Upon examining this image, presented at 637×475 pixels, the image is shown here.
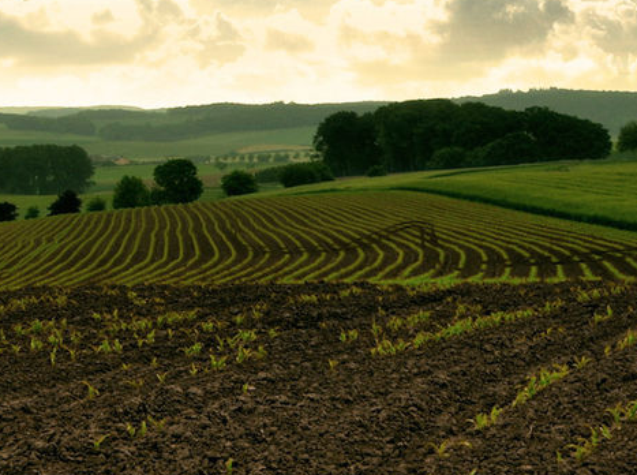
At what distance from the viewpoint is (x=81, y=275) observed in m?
46.1

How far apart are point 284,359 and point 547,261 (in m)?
27.3

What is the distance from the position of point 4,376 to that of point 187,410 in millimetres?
5015

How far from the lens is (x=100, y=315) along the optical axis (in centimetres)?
2343

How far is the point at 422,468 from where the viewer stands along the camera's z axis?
37.3ft

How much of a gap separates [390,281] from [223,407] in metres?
21.9

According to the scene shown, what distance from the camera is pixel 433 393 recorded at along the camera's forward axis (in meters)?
14.7

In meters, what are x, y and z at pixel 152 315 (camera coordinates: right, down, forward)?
(-4.72, 2.23, 23.57)

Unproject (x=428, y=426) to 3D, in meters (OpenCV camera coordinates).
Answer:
(1.72, 2.96, 13.08)

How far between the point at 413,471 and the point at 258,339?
8.97 meters

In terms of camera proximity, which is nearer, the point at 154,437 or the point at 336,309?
the point at 154,437

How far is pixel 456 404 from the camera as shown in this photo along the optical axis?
14267mm

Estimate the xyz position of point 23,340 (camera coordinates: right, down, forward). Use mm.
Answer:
(-7142, 2500, 19992)

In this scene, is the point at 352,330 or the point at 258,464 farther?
the point at 352,330

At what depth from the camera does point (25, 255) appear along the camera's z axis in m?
57.5

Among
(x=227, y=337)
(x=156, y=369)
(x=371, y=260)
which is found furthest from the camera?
(x=371, y=260)

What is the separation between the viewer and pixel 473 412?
13804 millimetres

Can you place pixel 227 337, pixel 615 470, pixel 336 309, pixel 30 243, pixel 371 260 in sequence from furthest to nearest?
pixel 30 243, pixel 371 260, pixel 336 309, pixel 227 337, pixel 615 470

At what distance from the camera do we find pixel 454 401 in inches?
567

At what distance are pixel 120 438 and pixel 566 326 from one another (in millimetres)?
13147

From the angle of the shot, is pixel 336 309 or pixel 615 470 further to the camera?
pixel 336 309

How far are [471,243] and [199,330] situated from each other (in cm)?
3162

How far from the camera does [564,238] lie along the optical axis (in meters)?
51.8
